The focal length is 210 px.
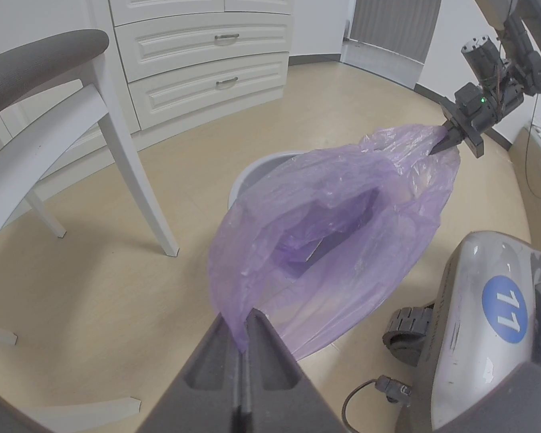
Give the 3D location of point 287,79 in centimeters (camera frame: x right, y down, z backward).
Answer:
(14.9, -99.2, -132.8)

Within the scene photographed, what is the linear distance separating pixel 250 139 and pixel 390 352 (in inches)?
30.85

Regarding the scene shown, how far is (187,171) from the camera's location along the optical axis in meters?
0.626

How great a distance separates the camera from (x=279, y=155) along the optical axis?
31.6 cm

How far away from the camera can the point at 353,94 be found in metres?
1.277

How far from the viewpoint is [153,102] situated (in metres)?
0.583

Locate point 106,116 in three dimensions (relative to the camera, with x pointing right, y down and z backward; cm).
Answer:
(-18.5, -11.5, -17.5)

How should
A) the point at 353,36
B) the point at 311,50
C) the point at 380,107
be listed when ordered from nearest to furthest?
1. the point at 380,107
2. the point at 311,50
3. the point at 353,36

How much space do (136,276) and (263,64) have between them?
3.210 feet

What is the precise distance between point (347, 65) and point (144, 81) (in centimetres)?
236.5

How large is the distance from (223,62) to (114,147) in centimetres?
69.3

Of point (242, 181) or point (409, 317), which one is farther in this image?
point (409, 317)

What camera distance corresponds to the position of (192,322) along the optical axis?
0.362 metres

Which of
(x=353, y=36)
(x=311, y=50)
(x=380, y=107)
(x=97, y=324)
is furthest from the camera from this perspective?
(x=353, y=36)

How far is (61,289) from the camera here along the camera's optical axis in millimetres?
331

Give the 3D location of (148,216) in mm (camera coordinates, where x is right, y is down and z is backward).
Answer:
(-212, 1, -321)

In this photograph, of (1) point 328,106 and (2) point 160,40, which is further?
(1) point 328,106

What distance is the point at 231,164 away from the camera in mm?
664

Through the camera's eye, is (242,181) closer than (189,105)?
Yes

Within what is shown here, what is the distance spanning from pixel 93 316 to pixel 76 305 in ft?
0.191

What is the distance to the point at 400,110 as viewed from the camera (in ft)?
4.057

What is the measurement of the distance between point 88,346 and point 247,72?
42.52 inches

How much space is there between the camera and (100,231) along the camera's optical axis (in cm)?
44.7
